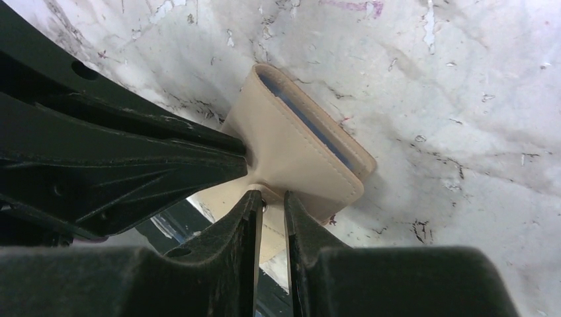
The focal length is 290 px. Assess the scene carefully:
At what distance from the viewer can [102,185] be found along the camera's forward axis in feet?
0.411

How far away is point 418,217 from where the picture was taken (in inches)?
5.21

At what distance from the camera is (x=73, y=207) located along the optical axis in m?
0.119

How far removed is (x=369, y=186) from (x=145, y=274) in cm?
12.1

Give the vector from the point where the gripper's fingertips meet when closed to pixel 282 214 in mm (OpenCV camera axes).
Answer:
(5, 12, 12)

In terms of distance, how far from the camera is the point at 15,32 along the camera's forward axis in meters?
0.095

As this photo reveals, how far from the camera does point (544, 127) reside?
0.094 meters

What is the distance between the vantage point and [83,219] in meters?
0.123

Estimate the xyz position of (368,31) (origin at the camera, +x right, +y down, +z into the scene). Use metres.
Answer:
(0.034, -0.050, 0.111)

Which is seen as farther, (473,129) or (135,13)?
(135,13)

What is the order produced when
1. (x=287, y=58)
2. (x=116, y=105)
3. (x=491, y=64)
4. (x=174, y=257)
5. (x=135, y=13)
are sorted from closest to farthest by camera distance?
(x=174, y=257)
(x=491, y=64)
(x=116, y=105)
(x=287, y=58)
(x=135, y=13)

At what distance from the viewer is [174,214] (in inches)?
10.90

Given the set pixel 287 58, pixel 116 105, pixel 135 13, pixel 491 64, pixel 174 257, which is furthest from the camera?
pixel 135 13

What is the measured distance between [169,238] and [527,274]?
0.284 meters

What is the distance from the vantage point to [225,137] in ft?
0.481

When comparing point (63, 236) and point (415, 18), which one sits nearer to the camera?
point (415, 18)

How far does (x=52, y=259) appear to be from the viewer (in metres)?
0.033

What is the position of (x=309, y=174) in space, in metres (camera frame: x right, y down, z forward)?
(0.013, 0.006, 0.135)

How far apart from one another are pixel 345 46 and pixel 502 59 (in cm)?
5.4

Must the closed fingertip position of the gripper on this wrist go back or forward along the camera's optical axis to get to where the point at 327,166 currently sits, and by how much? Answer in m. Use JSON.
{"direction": "back", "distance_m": 0.021}

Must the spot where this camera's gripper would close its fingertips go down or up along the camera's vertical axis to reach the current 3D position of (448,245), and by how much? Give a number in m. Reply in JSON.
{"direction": "down", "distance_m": 0.020}

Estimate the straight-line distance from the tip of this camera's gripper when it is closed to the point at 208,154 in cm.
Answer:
3.9

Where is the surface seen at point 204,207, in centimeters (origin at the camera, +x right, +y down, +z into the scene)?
(-6.5, 3.9, 23.8)

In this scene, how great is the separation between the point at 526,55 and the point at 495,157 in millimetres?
36

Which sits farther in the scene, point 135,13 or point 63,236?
point 135,13

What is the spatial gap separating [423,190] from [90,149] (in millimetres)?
133

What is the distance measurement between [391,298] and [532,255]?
0.122 metres
